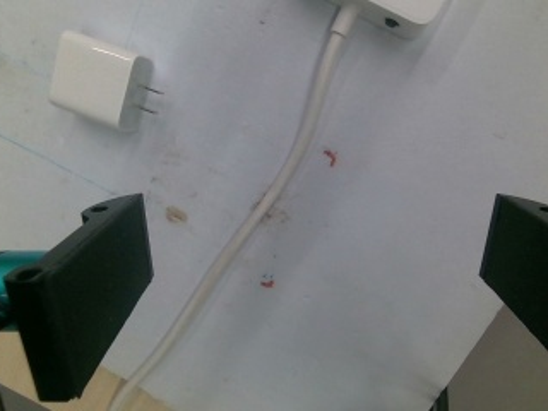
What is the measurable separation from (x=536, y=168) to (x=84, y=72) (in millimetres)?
277

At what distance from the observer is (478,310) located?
0.788 ft

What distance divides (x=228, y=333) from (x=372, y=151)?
0.529ft

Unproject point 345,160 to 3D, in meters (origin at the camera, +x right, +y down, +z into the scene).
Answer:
(0.045, -0.029, 0.235)

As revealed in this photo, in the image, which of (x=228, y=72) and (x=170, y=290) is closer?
(x=228, y=72)

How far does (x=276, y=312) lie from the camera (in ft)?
0.853

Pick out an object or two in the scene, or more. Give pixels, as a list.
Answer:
- cord (279, 184)

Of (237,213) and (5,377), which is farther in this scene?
(5,377)

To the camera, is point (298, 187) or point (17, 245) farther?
point (17, 245)

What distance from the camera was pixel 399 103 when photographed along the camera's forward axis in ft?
0.734

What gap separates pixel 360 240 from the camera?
24.2 cm

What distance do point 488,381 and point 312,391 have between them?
0.121 metres

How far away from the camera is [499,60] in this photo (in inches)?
8.33

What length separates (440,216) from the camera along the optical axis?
0.233m

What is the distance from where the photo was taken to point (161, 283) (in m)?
0.269

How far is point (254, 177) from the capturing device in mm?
245

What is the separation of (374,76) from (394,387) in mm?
211

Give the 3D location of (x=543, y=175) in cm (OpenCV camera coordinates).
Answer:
(16.3, -1.8, 22.0)
